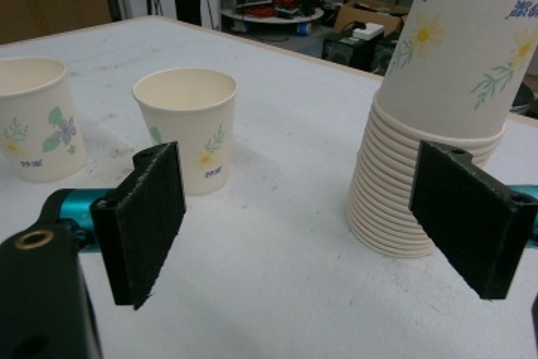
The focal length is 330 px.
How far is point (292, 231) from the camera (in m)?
0.233
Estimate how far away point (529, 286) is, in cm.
20.5
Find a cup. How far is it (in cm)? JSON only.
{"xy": [184, 96], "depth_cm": 25.9}
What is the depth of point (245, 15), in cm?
276.6
